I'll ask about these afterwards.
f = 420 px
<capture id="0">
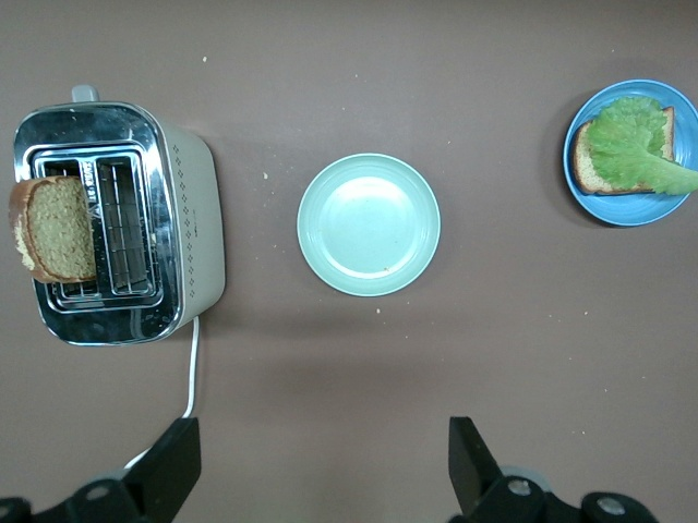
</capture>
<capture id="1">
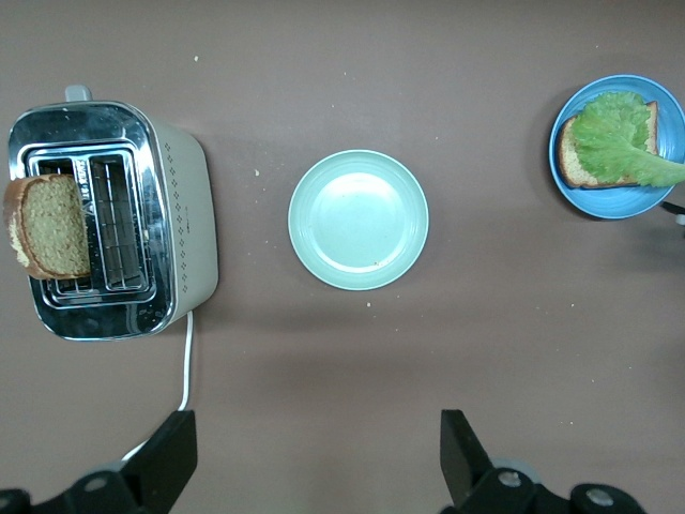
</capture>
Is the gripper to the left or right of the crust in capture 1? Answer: right
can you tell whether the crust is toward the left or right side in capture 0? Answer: left
